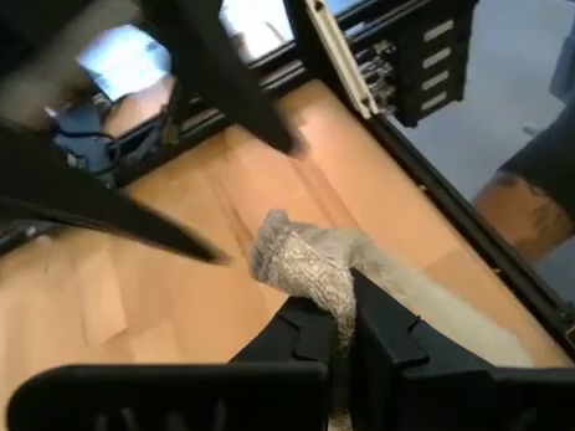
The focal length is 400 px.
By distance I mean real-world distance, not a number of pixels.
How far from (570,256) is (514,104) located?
52.9 cm

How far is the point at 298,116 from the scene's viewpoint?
515mm

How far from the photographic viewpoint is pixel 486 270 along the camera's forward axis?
350 millimetres

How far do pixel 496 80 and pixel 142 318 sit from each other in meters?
1.37

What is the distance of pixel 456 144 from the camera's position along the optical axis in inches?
48.64

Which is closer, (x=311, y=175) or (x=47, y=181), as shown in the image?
(x=47, y=181)

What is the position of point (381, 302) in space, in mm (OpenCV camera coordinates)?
(19, 18, 81)

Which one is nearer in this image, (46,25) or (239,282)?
(46,25)

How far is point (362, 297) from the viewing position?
84mm

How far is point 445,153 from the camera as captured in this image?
1230 mm

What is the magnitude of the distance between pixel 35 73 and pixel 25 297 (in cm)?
45.4

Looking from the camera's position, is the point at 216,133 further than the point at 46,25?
Yes

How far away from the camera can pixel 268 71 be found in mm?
552

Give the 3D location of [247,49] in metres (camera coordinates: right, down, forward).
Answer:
(-0.059, -0.250, 0.606)

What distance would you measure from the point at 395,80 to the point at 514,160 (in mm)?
226

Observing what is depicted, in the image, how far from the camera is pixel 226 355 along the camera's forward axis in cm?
37.8

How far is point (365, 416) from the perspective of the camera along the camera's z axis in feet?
0.26
